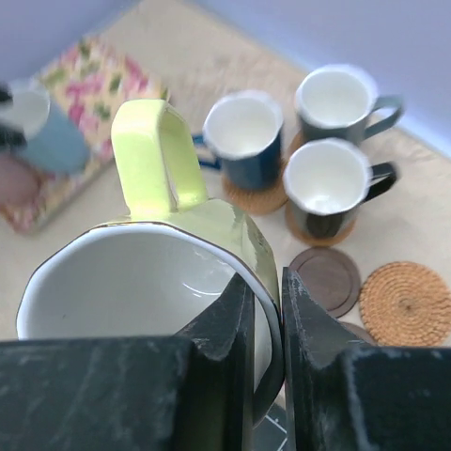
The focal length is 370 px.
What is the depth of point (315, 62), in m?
0.581
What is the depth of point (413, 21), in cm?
42.1
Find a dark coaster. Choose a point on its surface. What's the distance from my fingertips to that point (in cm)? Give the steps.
Where the fingertips would meet: at (269, 275), depth ≈ 14.9 cm
Dark coaster: at (329, 274), depth ≈ 44.7 cm
Ahead = object depth − fingertip depth = 44.7 − 14.9 = 29.8 cm
Right of the fingertips ≈ 6.9 cm
Down from the fingertips ≈ 3.5 cm
Distance = √(ahead² + right² + down²) = √(29.8² + 6.9² + 3.5²) = 30.8 cm
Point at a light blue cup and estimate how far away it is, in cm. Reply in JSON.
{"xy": [55, 149], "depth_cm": 46.6}
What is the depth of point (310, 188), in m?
0.376
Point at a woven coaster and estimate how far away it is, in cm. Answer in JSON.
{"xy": [407, 303], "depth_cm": 42.8}
